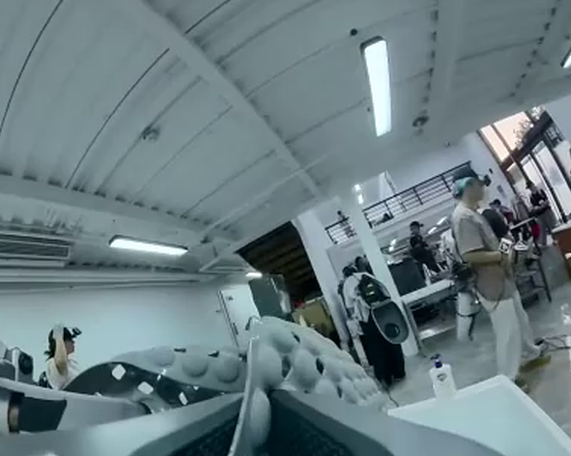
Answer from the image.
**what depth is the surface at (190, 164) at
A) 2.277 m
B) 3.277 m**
A

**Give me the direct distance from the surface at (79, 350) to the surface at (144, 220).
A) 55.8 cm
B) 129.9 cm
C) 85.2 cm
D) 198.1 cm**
D

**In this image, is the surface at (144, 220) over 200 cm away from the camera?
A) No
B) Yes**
B

